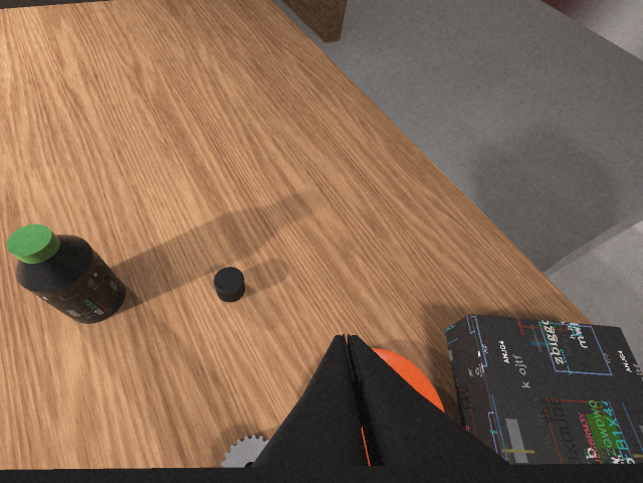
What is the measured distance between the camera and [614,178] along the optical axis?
2.003m

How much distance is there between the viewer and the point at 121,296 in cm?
35.4

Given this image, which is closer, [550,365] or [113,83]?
[550,365]

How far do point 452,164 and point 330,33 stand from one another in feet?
4.427

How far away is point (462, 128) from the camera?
2.044 m

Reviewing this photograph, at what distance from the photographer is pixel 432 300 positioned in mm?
422

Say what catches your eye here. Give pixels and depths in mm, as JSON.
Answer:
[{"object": "box", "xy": [548, 389], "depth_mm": 319}, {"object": "bottle", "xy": [65, 274], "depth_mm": 275}, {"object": "cylinder", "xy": [229, 284], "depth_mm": 361}]

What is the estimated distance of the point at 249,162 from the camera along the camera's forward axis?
1.652 feet

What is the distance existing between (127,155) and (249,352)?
1.141 ft

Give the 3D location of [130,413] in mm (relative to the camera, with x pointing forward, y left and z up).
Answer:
(307, 184, -165)

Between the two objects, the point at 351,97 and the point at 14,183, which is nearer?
the point at 14,183

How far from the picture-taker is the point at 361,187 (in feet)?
1.676

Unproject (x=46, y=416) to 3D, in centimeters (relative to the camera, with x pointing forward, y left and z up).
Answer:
(29.6, 25.5, -16.2)

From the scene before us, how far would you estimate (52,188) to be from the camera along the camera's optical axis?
42.5 cm

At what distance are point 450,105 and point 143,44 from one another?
2.040 meters

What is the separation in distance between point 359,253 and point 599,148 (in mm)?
2587

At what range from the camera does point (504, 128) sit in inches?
83.33

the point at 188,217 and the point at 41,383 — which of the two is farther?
the point at 188,217
